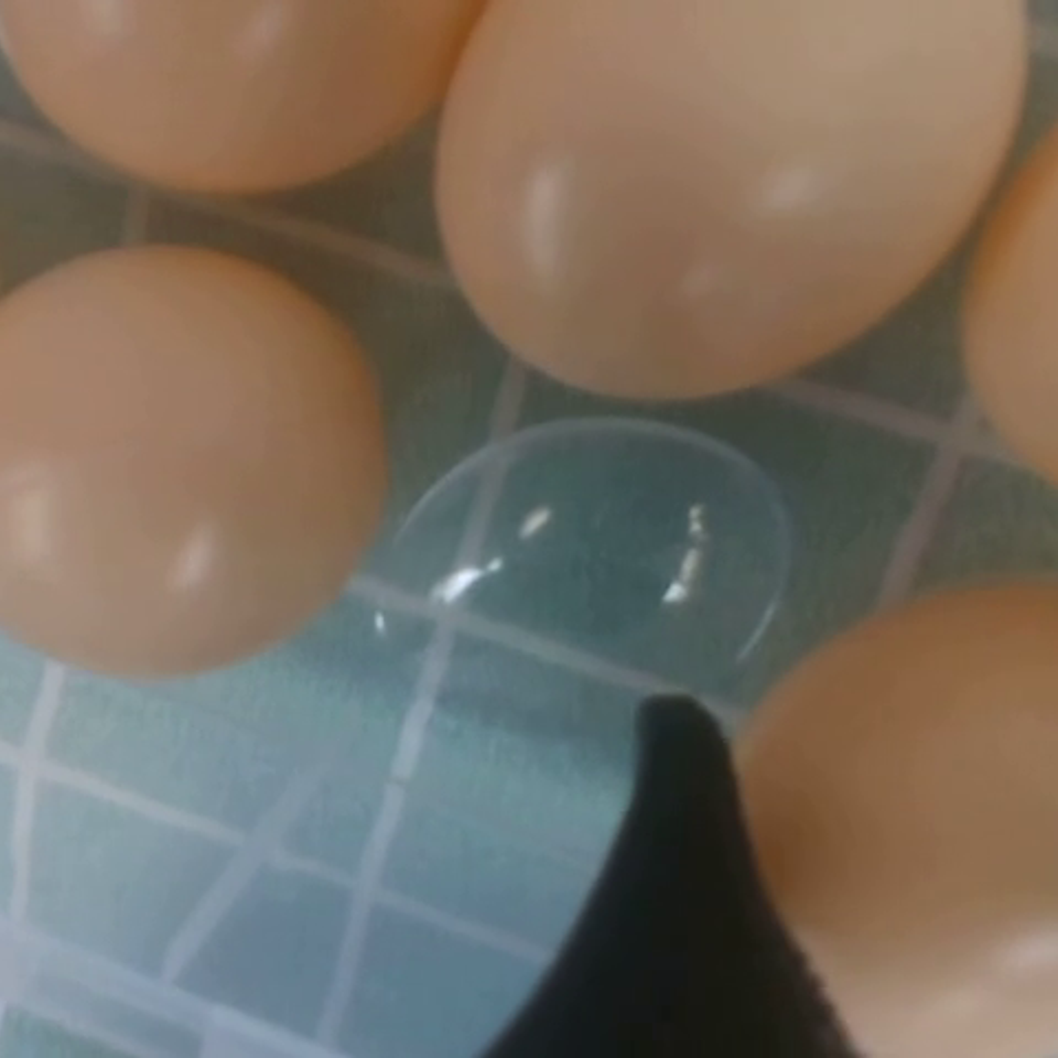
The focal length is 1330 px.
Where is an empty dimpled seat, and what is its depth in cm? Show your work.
Pixel: (587, 541)
Endpoints: (418, 500), (785, 589)
Apparent size = √((785 − 418)² + (589 − 500)²) = 378 px
Actual size ≈ 4.4 cm
Depth = focal length × actual size ÷ apparent size = 1330 × 4.4 ÷ 378 = 15.5 cm
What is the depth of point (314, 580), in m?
0.13
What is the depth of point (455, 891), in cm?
17.3
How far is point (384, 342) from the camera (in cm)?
15.3
